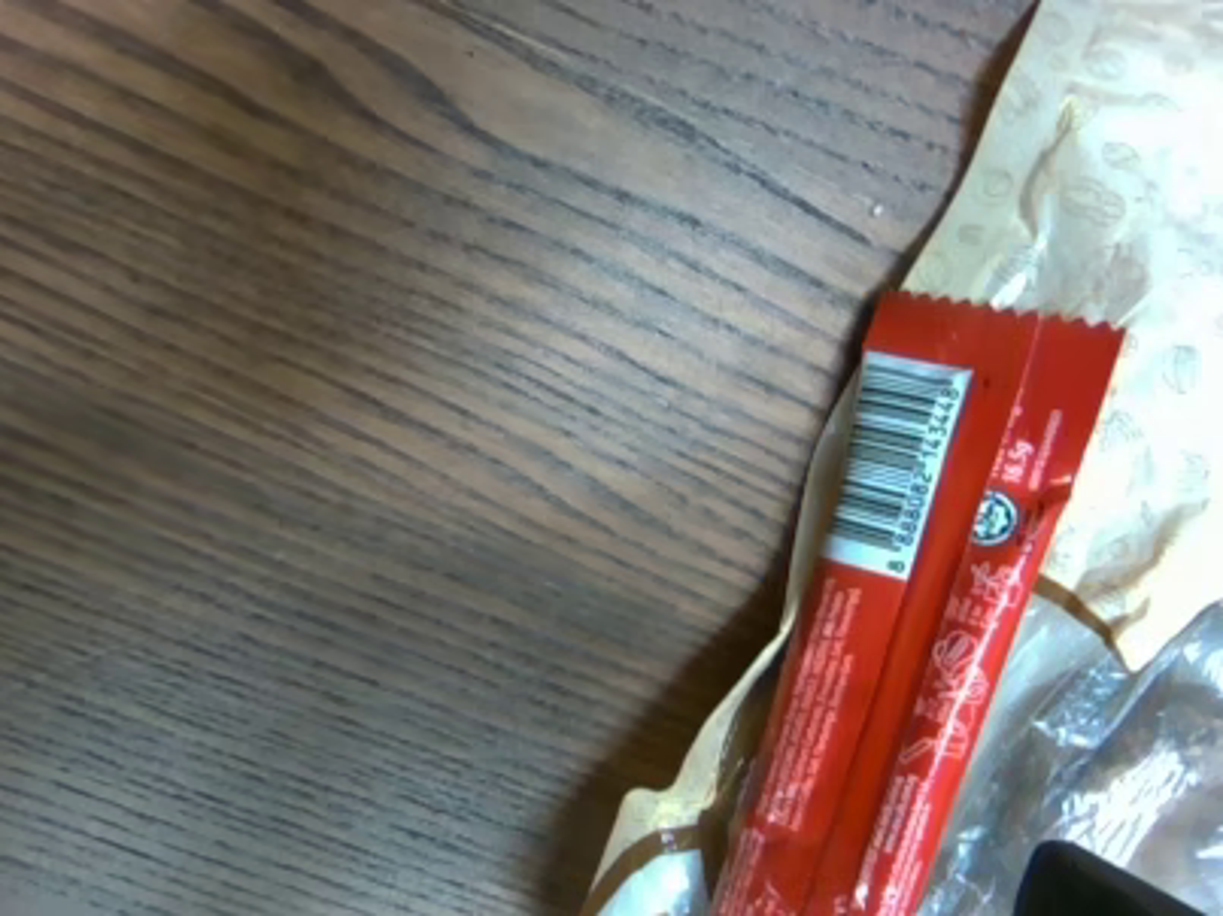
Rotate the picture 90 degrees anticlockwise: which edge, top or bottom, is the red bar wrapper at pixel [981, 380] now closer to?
top
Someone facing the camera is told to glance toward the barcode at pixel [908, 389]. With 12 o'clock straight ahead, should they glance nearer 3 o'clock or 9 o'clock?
9 o'clock
